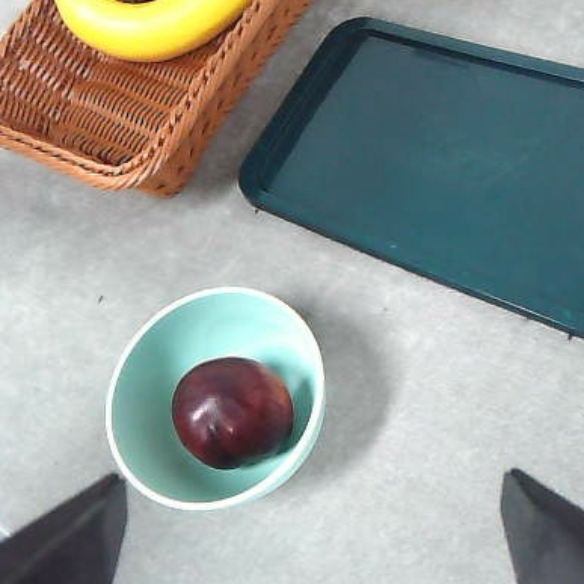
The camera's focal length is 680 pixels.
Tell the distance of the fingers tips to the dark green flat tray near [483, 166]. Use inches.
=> 13.4
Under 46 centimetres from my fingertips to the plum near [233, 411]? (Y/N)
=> Y
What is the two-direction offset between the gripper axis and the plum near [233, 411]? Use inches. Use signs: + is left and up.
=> (1.6, -3.5)
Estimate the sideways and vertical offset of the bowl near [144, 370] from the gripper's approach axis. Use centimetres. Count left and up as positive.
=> (9.5, -8.7)
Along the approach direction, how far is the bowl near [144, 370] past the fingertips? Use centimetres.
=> 24.3
